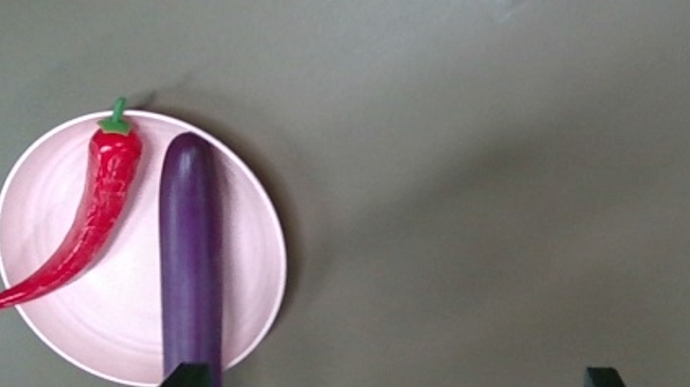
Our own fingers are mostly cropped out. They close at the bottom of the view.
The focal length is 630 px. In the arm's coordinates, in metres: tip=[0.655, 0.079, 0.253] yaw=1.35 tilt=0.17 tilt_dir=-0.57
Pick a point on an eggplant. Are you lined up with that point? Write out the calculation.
Eggplant: pixel (187, 199)
Going straight down, the gripper lands at: (448, 136)
Gap right in the image ≈ -0.164 m
Gap up in the image ≈ -0.031 m
Image right, in the arm's axes = (cos(yaw), sin(yaw)) = (cos(1.35), sin(1.35)) = (0.219, 0.976)
Image up, in the arm's axes = (-sin(yaw), cos(yaw)) = (-0.976, 0.219)
Move = gap right × image right + gap up × image up = -0.164 × (0.219, 0.976) + (-0.031) × (-0.976, 0.219) = (-0.006, -0.167) m
Target = tip + move = (0.655, 0.079) + (-0.006, -0.167) = (0.649, -0.088) m
Length of the move = √((-0.006)² + (-0.167)²) = 0.167 m
Lined up (within 0.02 m)? 0.167 ≥ 0.02, so no
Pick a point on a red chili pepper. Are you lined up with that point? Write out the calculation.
Red chili pepper: pixel (116, 145)
Going straight down, the gripper lands at: (448, 136)
Gap right in the image ≈ -0.209 m
Gap up in the image ≈ 0.003 m
Image right, in the arm's axes = (cos(yaw), sin(yaw)) = (cos(1.35), sin(1.35)) = (0.219, 0.976)
Image up, in the arm's axes = (-sin(yaw), cos(yaw)) = (-0.976, 0.219)
Move = gap right × image right + gap up × image up = -0.209 × (0.219, 0.976) + 0.003 × (-0.976, 0.219) = (-0.049, -0.203) m
Target = tip + move = (0.655, 0.079) + (-0.049, -0.203) = (0.606, -0.124) m
Length of the move = √((-0.049)² + (-0.203)²) = 0.209 m
Lined up (within 0.02 m)? 0.209 ≥ 0.02, so no
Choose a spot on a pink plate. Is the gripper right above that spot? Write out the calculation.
Pink plate: pixel (101, 321)
Going straight down, the gripper lands at: (448, 136)
Gap right in the image ≈ -0.253 m
Gap up in the image ≈ -0.134 m
Image right, in the arm's axes = (cos(yaw), sin(yaw)) = (cos(1.35), sin(1.35)) = (0.219, 0.976)
Image up, in the arm's axes = (-sin(yaw), cos(yaw)) = (-0.976, 0.219)
Move = gap right × image right + gap up × image up = -0.253 × (0.219, 0.976) + (-0.134) × (-0.976, 0.219) = (0.075, -0.276) m
Target = tip + move = (0.655, 0.079) + (0.075, -0.276) = (0.730, -0.197) m
Length of the move = √(0.075² + (-0.276)²) = 0.286 m
Lined up (within 0.02 m)? 0.286 ≥ 0.02, so no
